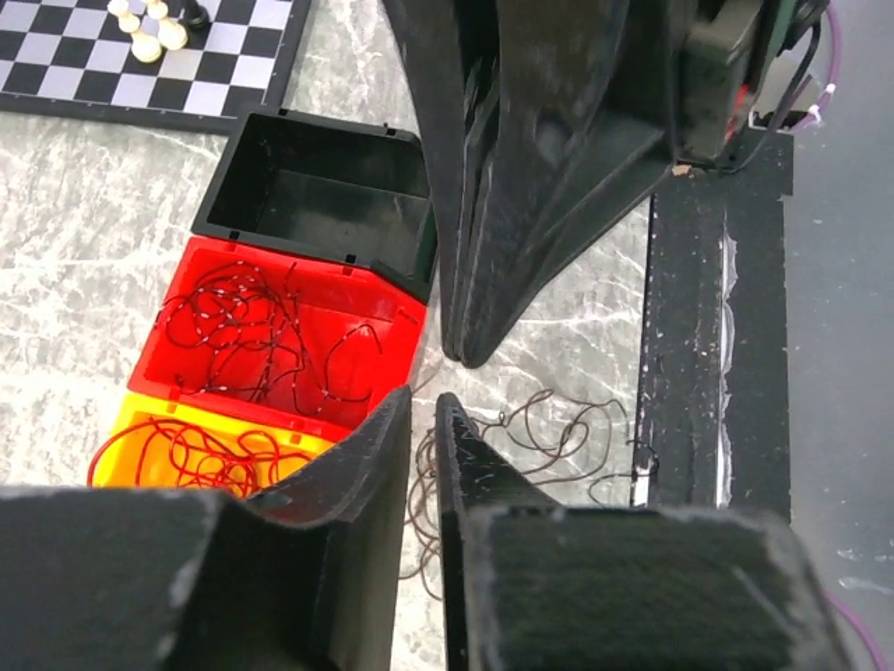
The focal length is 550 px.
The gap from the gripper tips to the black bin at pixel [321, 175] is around 15.7 in.
